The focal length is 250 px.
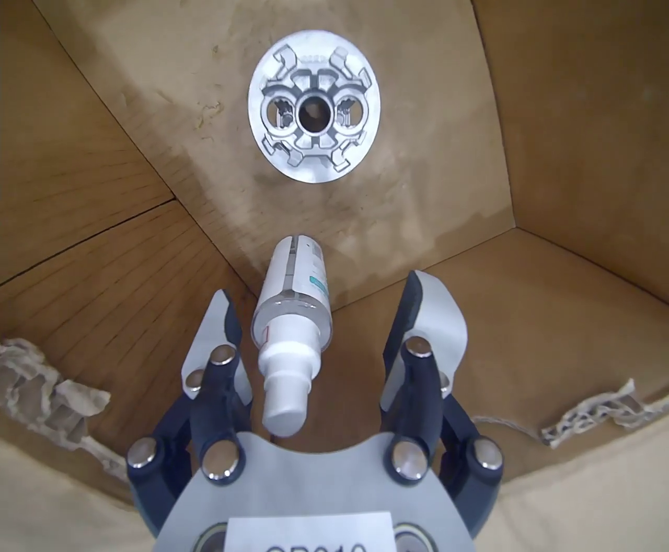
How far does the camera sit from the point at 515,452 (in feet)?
0.324

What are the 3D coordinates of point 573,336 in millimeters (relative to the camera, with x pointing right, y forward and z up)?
(123, 118, -31)

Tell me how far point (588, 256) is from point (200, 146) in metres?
0.248

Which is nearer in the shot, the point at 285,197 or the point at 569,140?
the point at 569,140

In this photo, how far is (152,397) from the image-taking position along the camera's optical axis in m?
0.104

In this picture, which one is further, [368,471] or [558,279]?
[558,279]

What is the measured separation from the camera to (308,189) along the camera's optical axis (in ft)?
0.586

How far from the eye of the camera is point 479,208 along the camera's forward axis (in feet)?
0.636

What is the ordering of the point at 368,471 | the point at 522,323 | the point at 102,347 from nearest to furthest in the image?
the point at 368,471 < the point at 102,347 < the point at 522,323

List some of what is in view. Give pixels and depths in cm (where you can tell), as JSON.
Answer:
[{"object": "bottle", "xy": [292, 282]}, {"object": "metal disc", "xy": [313, 112], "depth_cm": 14.7}]

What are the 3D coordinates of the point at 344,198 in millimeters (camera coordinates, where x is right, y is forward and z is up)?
(13, 184, 54)

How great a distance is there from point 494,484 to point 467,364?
8.5cm

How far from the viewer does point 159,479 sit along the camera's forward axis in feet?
0.203

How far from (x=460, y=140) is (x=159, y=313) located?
213 mm

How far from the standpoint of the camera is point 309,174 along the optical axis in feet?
0.541

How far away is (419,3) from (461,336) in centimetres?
18.1

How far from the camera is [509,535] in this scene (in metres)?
0.094

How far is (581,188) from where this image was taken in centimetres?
12.4
